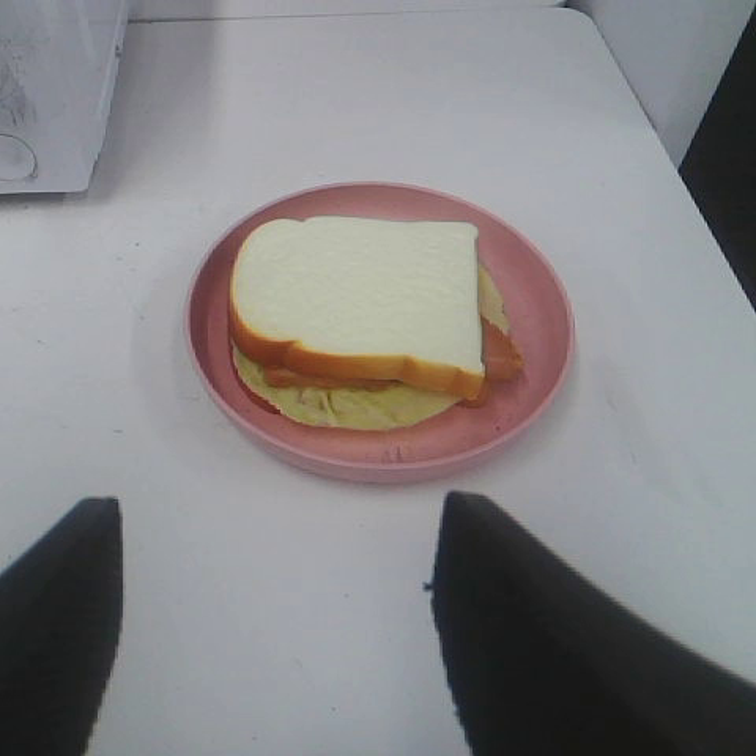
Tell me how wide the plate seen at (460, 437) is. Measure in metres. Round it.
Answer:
0.21 metres
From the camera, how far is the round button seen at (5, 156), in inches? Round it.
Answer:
20 inches
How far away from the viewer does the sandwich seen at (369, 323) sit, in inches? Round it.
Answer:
16 inches
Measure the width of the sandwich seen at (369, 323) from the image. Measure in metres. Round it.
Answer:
0.15 metres
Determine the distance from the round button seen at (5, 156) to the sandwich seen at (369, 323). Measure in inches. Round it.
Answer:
10 inches
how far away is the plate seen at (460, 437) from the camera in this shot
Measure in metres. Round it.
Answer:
0.41 metres
